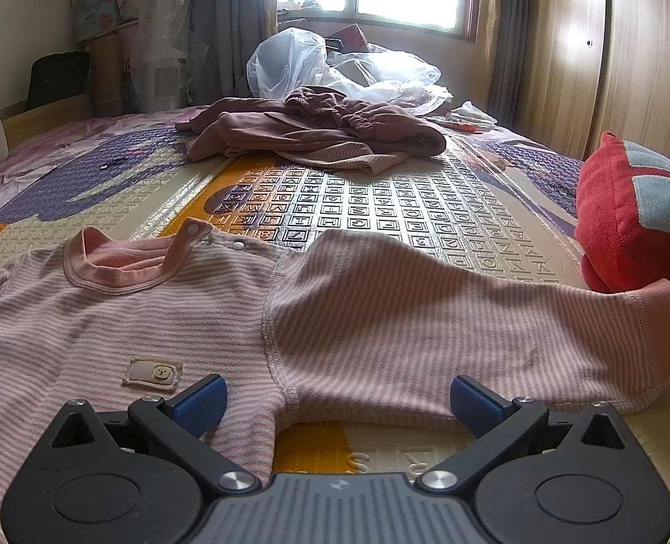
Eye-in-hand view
The surface at column 544, row 64 is at a depth of 50.7 in.
The camera is separated from the surface at column 299, row 485 by 2.1 in.
The surface at column 268, row 371 is more remote from the camera than the surface at column 493, row 462 by 4.0 in.
The camera sees the surface at column 207, row 150 at a depth of 17.8 in.
A string stretched from the surface at column 493, row 462 to the surface at column 544, row 64 would measure 76.7 in.
